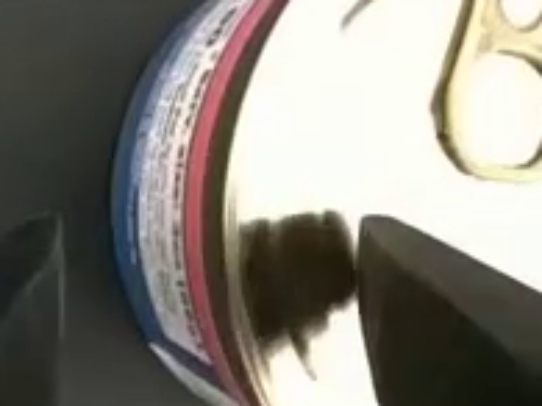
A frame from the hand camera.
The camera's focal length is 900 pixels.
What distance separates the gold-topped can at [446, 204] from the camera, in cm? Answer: ~11.9 cm
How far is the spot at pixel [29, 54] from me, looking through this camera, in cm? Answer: ~12.8 cm
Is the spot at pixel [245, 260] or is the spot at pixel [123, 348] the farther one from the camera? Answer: the spot at pixel [123, 348]
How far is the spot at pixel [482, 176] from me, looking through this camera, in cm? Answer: ~12.1 cm
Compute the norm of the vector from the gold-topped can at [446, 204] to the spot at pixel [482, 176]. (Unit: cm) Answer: ~0.6 cm
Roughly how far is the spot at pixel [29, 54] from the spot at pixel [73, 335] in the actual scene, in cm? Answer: ~4.3 cm
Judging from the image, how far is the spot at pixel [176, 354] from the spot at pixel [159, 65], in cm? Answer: ~4.1 cm
